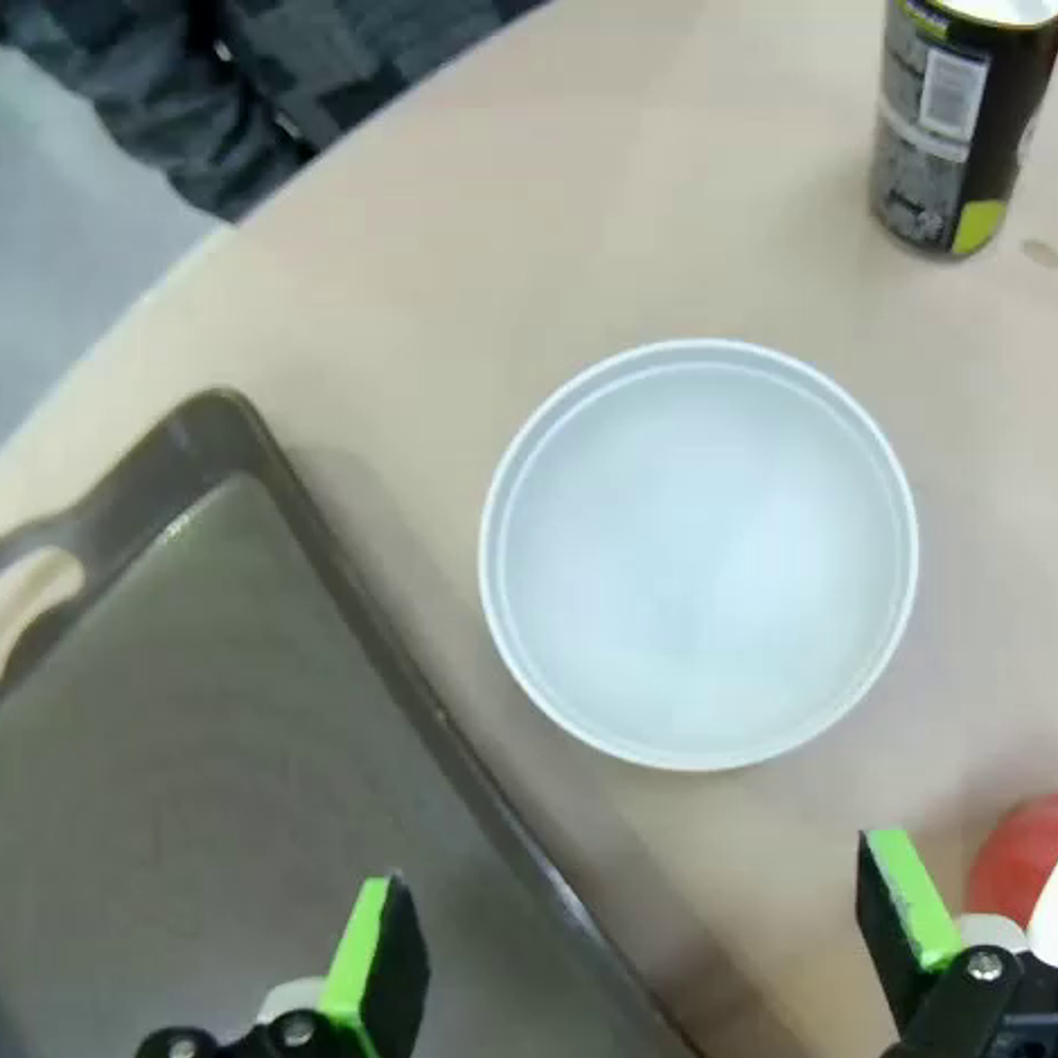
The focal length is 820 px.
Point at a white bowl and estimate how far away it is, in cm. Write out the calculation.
Pixel: (695, 553)
Edges: (699, 339), (699, 770)
Span in the image = 770 - 339 = 431 px
True span ≈ 13.0 cm
Depth = focal length · true span / span in the image = 820 · 13.0 / 431 = 24.7 cm
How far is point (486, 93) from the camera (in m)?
0.291
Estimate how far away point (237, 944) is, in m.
0.234
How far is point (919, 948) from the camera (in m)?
0.096
